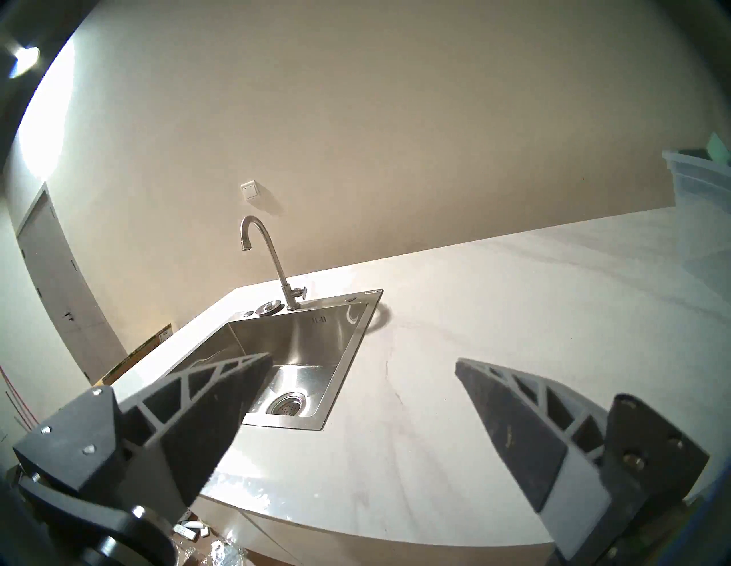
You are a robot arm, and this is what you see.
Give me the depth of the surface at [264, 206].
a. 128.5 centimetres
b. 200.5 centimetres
a. 128.5 centimetres
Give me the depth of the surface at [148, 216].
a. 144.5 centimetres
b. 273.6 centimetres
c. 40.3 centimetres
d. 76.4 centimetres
a. 144.5 centimetres
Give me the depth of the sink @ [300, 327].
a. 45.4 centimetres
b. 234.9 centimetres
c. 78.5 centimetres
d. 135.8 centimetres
c. 78.5 centimetres
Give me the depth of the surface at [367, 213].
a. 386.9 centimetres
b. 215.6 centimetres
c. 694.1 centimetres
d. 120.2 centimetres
d. 120.2 centimetres
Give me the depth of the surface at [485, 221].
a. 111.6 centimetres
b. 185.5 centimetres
a. 111.6 centimetres
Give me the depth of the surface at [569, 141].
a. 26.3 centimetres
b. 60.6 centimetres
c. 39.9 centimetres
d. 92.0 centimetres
d. 92.0 centimetres
